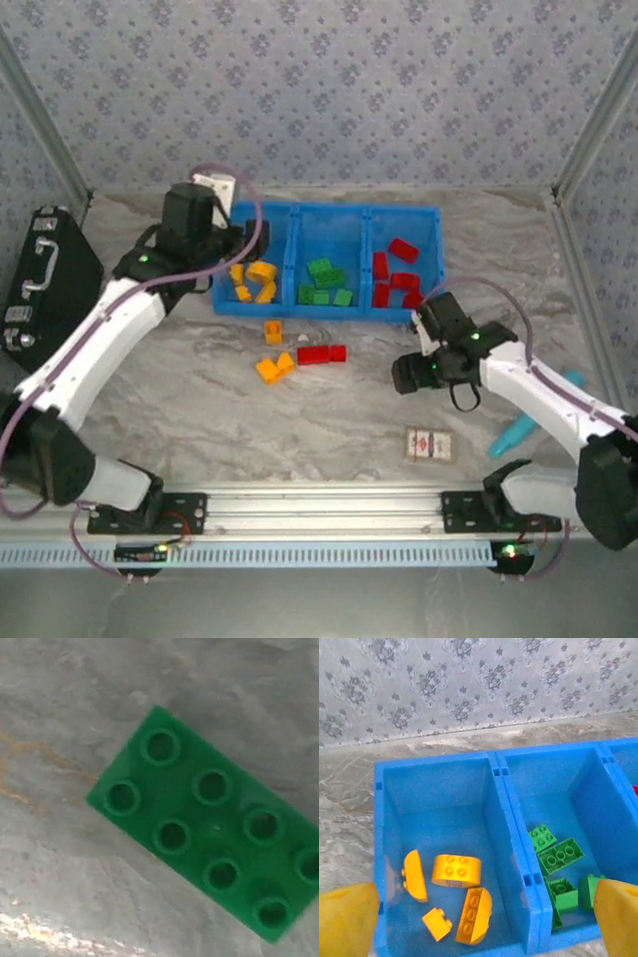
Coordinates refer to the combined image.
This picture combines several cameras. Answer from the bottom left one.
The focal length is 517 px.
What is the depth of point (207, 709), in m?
0.147
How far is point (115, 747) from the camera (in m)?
0.152
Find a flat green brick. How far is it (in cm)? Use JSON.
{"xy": [217, 823], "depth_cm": 13.2}
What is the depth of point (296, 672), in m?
0.143
